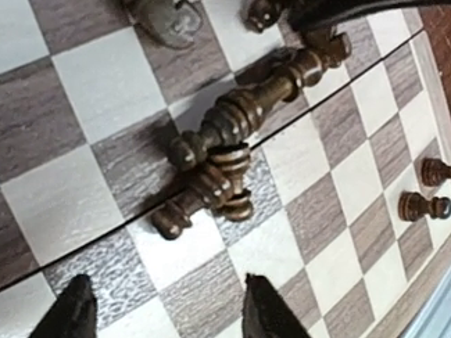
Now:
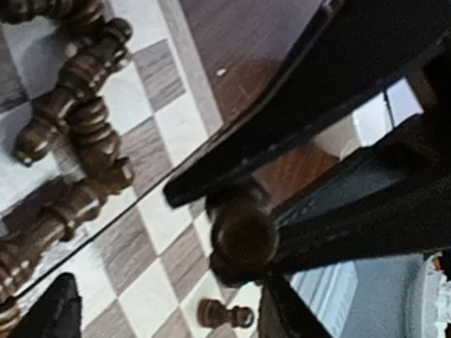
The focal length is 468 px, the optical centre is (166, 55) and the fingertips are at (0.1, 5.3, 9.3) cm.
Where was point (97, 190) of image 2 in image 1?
[320, 56]
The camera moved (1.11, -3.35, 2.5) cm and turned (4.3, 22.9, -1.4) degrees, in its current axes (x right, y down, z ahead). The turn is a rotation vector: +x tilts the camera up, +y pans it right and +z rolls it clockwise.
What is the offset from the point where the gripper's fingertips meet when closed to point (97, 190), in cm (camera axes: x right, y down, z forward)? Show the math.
Same point in image 1: (320, 56)
Lens distortion: small
With the camera's turn undone = (320, 56) rotated by (-4.3, -22.9, 1.4) degrees = (127, 92)
Shift in y = 92 − 190 = -98 px
Pixels from centre = 92 − 55 = 37 px
Depth = (focal length × move down − pixels from centre × move ahead) ÷ shift = (468 × (-3.35) − 37 × 2.5) ÷ (-98) = (-1567.8 − 92.5) ÷ (-98) = -1660.3 ÷ (-98) = 16.9 cm
Right of the camera ≈ -2.6 cm
Down from the camera ≈ 5.1 cm
From the fingertips = (right, down, depth) − fingertips = (-2.6, 5.1, 16.9) − (0.1, 5.3, 9.3) = (-2.7, -0.2, 7.6) cm
Would closing now pinch that exact spot? no
